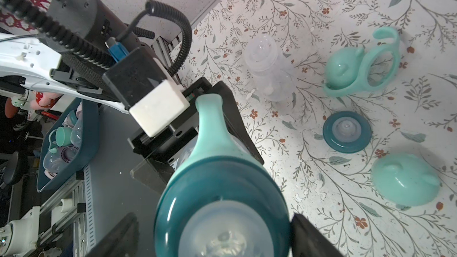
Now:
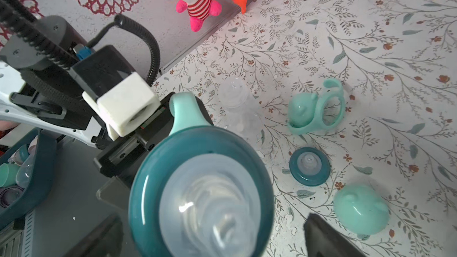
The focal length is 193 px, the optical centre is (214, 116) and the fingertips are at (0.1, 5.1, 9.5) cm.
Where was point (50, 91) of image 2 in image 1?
[86, 70]
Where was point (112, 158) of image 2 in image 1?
[144, 140]
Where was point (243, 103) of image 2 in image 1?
[272, 65]
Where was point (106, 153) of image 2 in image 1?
[138, 135]
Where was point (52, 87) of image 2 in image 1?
[87, 67]
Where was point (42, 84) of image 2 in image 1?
[77, 64]
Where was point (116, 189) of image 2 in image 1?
[147, 171]
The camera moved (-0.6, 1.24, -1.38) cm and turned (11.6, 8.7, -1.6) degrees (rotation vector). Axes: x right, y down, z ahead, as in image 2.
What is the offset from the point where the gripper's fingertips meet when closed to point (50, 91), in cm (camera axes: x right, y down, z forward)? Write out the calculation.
Same point in image 1: (86, 70)
Lens distortion: small
Without the rotation = (86, 70) rotated by (-11.6, -8.7, 1.6) degrees = (45, 103)
Parallax in y = 103 - 91 = 12 px
Pixels from centre = 103 - 116 = -13 px
Depth = (focal length * move down - pixels from centre * move ahead) / parallax = (193 * 1.24 - (-13) * (-1.38)) / 12 = (239.32 - 17.94) / 12 = 221.38 / 12 = 18.4 cm
Right of the camera: about -15.6 cm
Down from the camera: about -2.2 cm
Offset = (right, down, depth) - fingertips = (-15.6, -2.2, 18.4) - (0.1, 5.1, 9.5) = (-15.7, -7.3, 8.9) cm
Between the fingers? no
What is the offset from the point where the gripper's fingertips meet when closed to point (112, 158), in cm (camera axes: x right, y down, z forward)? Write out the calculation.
Same point in image 1: (144, 140)
Lens distortion: small, but non-square pixels can throw off triangulation
Depth: about 17.3 cm
Right of the camera: about -9.1 cm
Down from the camera: about 3.6 cm
Offset = (right, down, depth) - fingertips = (-9.1, 3.6, 17.3) - (0.1, 5.1, 9.5) = (-9.2, -1.5, 7.8) cm
Between the fingers? no
